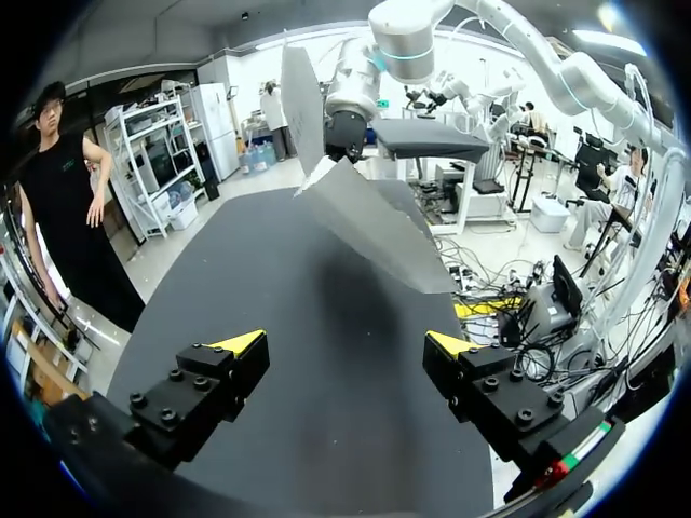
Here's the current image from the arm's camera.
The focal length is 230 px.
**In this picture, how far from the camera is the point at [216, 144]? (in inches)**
124.3

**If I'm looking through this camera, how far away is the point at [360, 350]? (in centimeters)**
29.9

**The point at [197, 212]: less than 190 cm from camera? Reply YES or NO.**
NO.

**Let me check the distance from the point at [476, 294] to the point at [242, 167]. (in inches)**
152.8

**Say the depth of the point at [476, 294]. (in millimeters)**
1214

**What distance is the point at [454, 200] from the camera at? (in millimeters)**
1812

